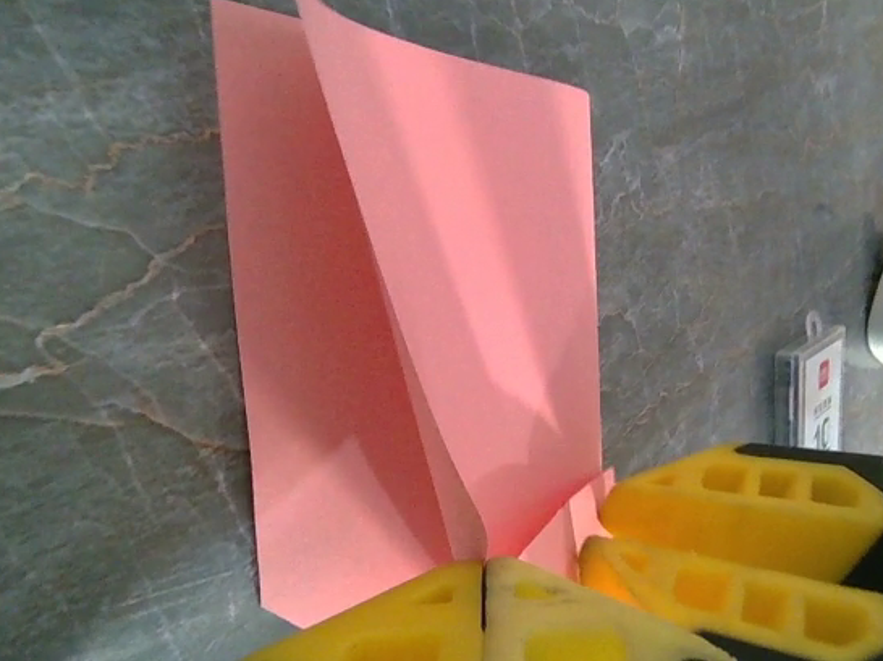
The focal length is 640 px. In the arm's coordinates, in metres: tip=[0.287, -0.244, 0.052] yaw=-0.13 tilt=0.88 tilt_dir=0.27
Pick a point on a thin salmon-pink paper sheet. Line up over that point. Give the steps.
Thin salmon-pink paper sheet: pixel (408, 180)
Going straight down, the gripper lands at: (341, 519)
Error right in the image ~ 0.018 m
Error up in the image ~ 0.064 m
Image right, in the arm's axes = (cos(yaw), sin(yaw)) = (cos(-0.13), sin(-0.13)) = (0.992, -0.130)
Image up, in the arm's axes = (-sin(yaw), cos(yaw)) = (0.130, 0.992)
Move = error right * image right + error up * image up = 0.018 * (0.992, -0.130) + 0.064 * (0.130, 0.992) = (0.026, 0.061) m
Goal = tip + move = (0.287, -0.244) + (0.026, 0.061) = (0.313, -0.183) m
Length of the move = sqrt(0.026**2 + 0.061**2) = 0.066 m
Already lined up (within 0.02 m)? 0.066 >= 0.02, so no
